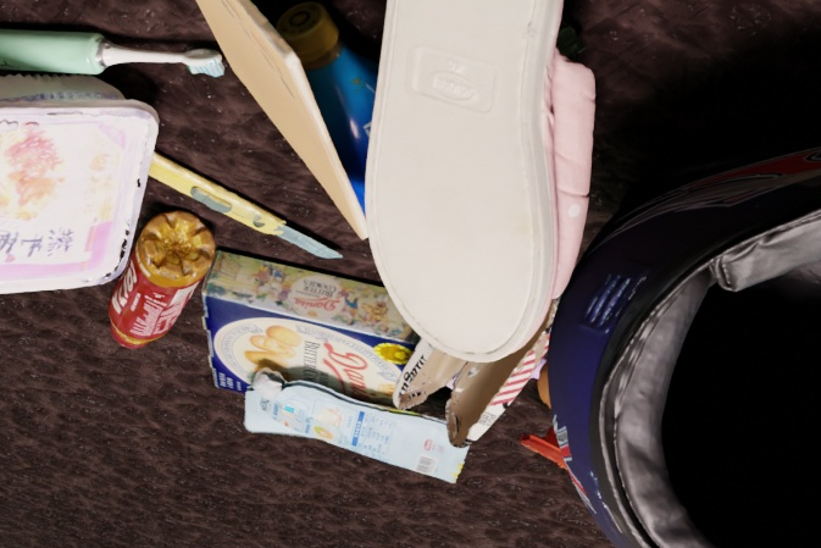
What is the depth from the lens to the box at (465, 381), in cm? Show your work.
Opposite edges: (555, 300), (452, 445)
True size across the line of sight ≈ 12.8 cm
Size in pixels = √((555 - 452)² + (445 - 300)²) = 178 px
Focal length ≈ 1120 px
Depth = focal length · true size / size in pixels = 1120 · 12.8 / 178 = 80.5 cm
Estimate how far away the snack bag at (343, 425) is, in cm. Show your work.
Opposite edges: (245, 395), (468, 452)
True size across the line of sight ≈ 19.2 cm
Size in pixels = √((468 - 245)² + (452 - 395)²) = 230 px
Depth = focal length · true size / size in pixels = 1120 · 19.2 / 230 = 93.5 cm
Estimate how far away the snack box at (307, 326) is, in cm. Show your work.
Opposite edges: (202, 304), (412, 352)
True size across the line of sight ≈ 17.8 cm
Size in pixels = √((412 - 202)² + (352 - 304)²) = 215 px
Depth = focal length · true size / size in pixels = 1120 · 17.8 / 215 = 92.7 cm
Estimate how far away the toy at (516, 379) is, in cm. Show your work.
Opposite edges: (446, 387), (544, 358)
True size across the line of sight ≈ 8.0 cm
Size in pixels = √((544 - 446)² + (387 - 358)²) = 102 px
Depth = focal length · true size / size in pixels = 1120 · 8.0 / 102 = 87.8 cm
